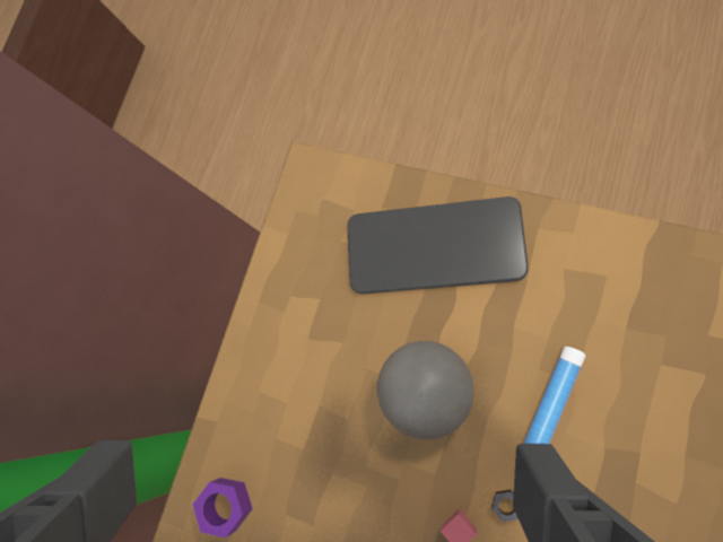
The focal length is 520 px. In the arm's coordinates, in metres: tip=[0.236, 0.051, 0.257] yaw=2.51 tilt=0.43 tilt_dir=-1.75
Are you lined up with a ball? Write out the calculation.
Ball: at (425, 390)
Where the gripper would land: (423, 411)
Error right in the image: about 0.002 m
Error up in the image: about 0.015 m
Image right, in the arm's axes = (cos(yaw), sin(yaw)) = (cos(2.51), sin(2.51)) = (-0.807, 0.590)
Image up, in the arm's axes = (-sin(yaw), cos(yaw)) = (-0.590, -0.807)
Move = error right * image right + error up * image up = 0.002 * (-0.807, 0.590) + 0.015 * (-0.590, -0.807) = (-0.010, -0.011) m
Goal = tip + move = (0.236, 0.051) + (-0.010, -0.011) = (0.226, 0.040) m
Distance to move = sqrt((-0.010)^2 + (-0.011)^2) = 0.015 m
Lined up (within 0.02 m)? 0.015 < 0.02, so yes
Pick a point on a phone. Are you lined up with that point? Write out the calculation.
Phone: at (437, 246)
Where the gripper would land: (423, 411)
Error right in the image: about 0.010 m
Error up in the image: about 0.131 m
Image right, in the arm's axes = (cos(yaw), sin(yaw)) = (cos(2.51), sin(2.51)) = (-0.807, 0.590)
Image up, in the arm's axes = (-sin(yaw), cos(yaw)) = (-0.590, -0.807)
Move = error right * image right + error up * image up = 0.010 * (-0.807, 0.590) + 0.131 * (-0.590, -0.807) = (-0.085, -0.100) m
Goal = tip + move = (0.236, 0.051) + (-0.085, -0.100) = (0.151, -0.049) m
Distance to move = sqrt((-0.085)^2 + (-0.100)^2) = 0.131 m
Lined up (within 0.02 m)? 0.131 >= 0.02, so no
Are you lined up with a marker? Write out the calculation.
Marker: at (555, 396)
Where the gripper would land: (423, 411)
Error right in the image: about 0.094 m
Error up in the image: about 0.009 m
Image right, in the arm's axes = (cos(yaw), sin(yaw)) = (cos(2.51), sin(2.51)) = (-0.807, 0.590)
Image up, in the arm's axes = (-sin(yaw), cos(yaw)) = (-0.590, -0.807)
Move = error right * image right + error up * image up = 0.094 * (-0.807, 0.590) + 0.009 * (-0.590, -0.807) = (-0.081, 0.048) m
Goal = tip + move = (0.236, 0.051) + (-0.081, 0.048) = (0.155, 0.099) m
Distance to move = sqrt((-0.081)^2 + 0.048^2) = 0.094 m
Lined up (within 0.02 m)? 0.094 >= 0.02, so no
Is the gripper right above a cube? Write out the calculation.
Cube: at (459, 527)
Where the gripper would land: (423, 411)
Error right in the image: about 0.020 m
Error up in the image: about -0.085 m
Image right, in the arm's axes = (cos(yaw), sin(yaw)) = (cos(2.51), sin(2.51)) = (-0.807, 0.590)
Image up, in the arm's axes = (-sin(yaw), cos(yaw)) = (-0.590, -0.807)
Move = error right * image right + error up * image up = 0.020 * (-0.807, 0.590) + (-0.085) * (-0.590, -0.807) = (0.034, 0.080) m
Goal = tip + move = (0.236, 0.051) + (0.034, 0.080) = (0.270, 0.131) m
Distance to move = sqrt(0.034^2 + 0.080^2) = 0.087 m
Lined up (within 0.02 m)? 0.087 >= 0.02, so no
